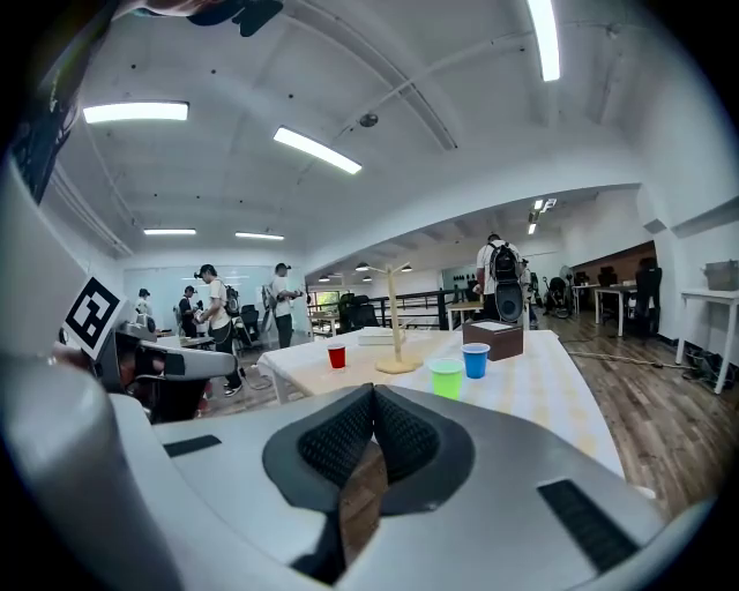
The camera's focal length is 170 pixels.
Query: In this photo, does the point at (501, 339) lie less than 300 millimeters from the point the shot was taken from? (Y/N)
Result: N
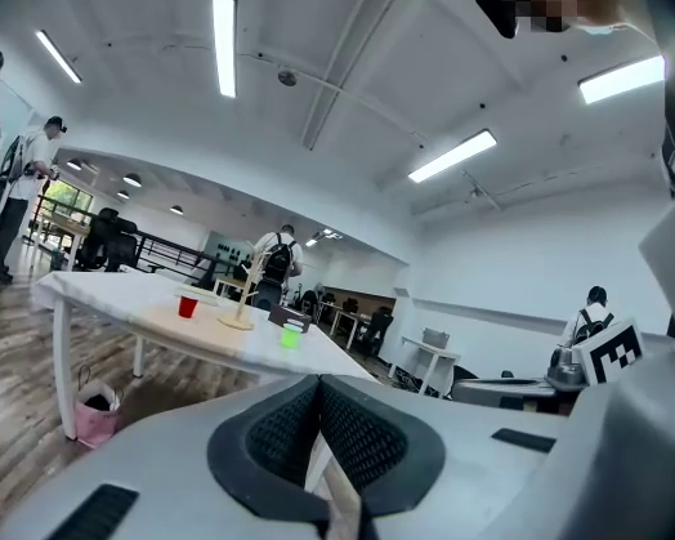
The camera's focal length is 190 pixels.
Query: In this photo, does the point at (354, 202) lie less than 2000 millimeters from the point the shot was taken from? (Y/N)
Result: N
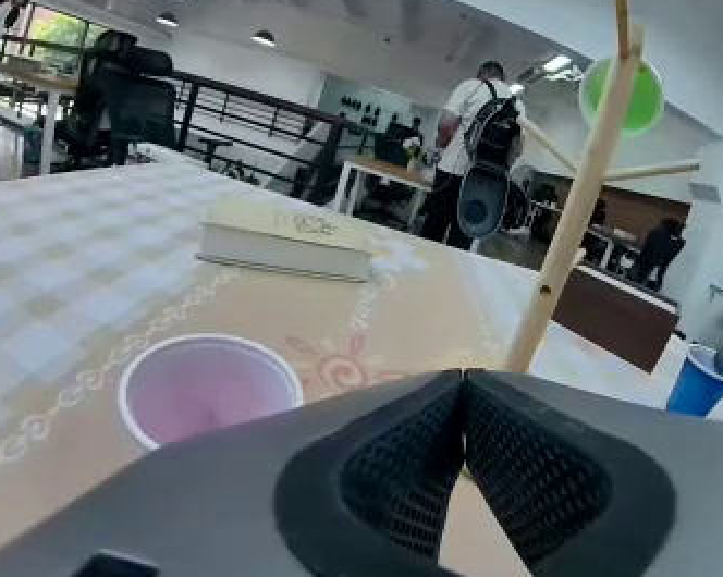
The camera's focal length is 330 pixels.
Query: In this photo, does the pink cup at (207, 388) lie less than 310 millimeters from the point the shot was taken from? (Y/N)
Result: Y
